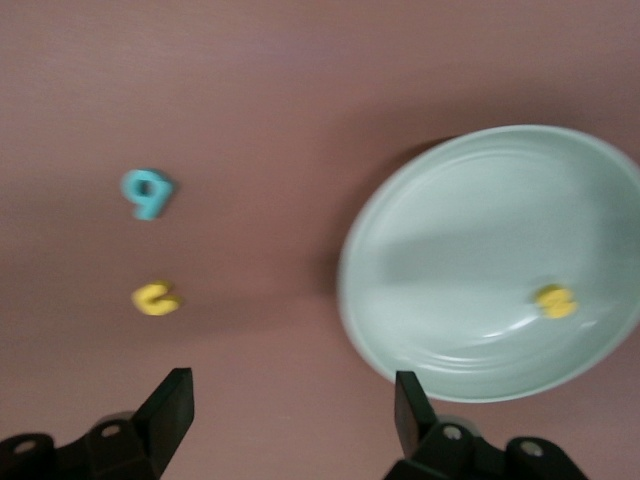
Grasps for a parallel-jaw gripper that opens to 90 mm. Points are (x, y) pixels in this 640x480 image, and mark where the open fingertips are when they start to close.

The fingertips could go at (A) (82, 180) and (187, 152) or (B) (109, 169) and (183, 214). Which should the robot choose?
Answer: B

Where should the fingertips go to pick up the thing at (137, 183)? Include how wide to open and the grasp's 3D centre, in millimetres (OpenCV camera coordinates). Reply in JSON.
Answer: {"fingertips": [[114, 170], [178, 212]], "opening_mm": 47, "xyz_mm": [-115, -33, 254]}

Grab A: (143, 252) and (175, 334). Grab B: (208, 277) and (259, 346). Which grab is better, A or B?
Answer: A

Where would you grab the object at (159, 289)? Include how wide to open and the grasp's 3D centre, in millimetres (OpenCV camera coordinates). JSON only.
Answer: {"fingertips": [[131, 277], [188, 316]], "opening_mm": 49, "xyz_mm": [-120, 41, 285]}

